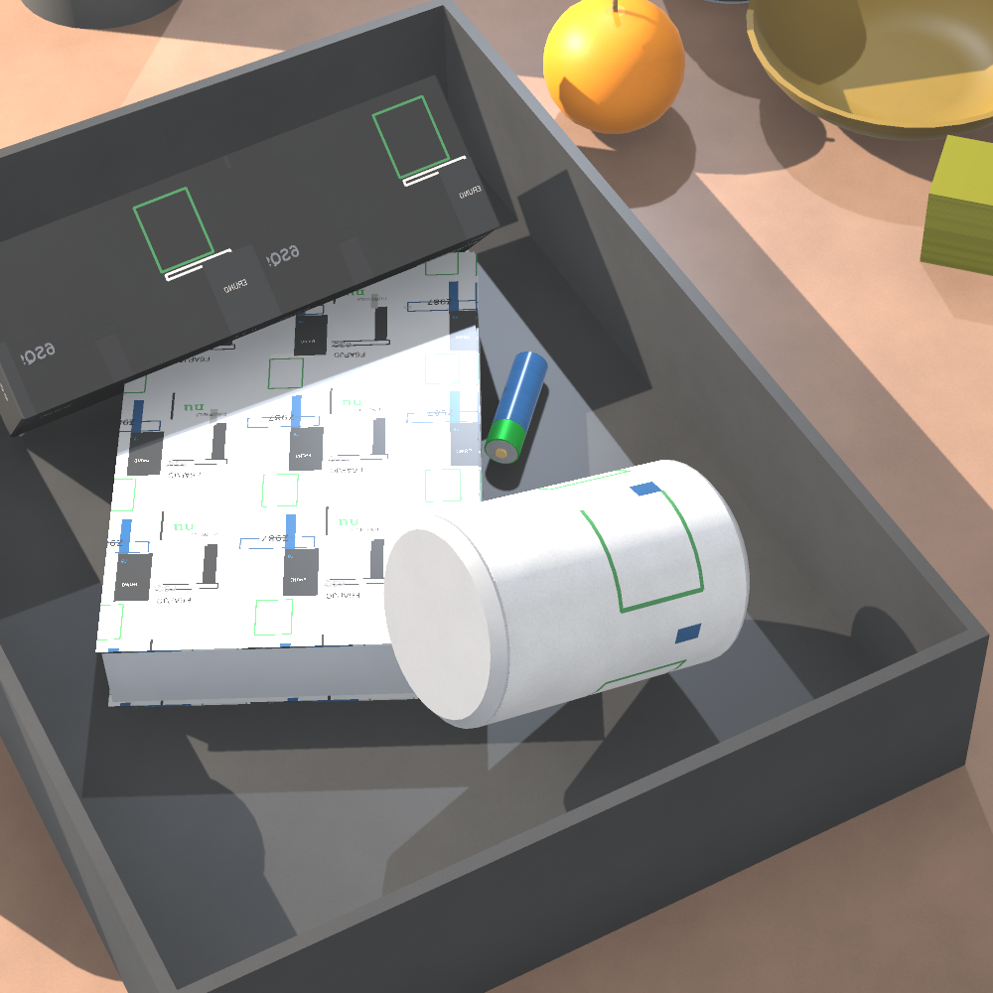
### farther from camera: the battery at [515, 407] or the can at [564, 591]?
The battery

### Depth reading at the book at [289, 496] (cm)?
97.0 cm

### Find the distance between the box at [231, 249] and the camera. (Unit: cm)
100.1 cm

### How far from the book at [289, 496] is the box at [231, 249] (cm)?
10.4 cm

### What's the extra depth of pixel [666, 182] beyond pixel [267, 614] (cm)?
20.4 cm

### I want to know how far pixel [216, 545] is from the camera. (Unit: cm)
95.5 cm

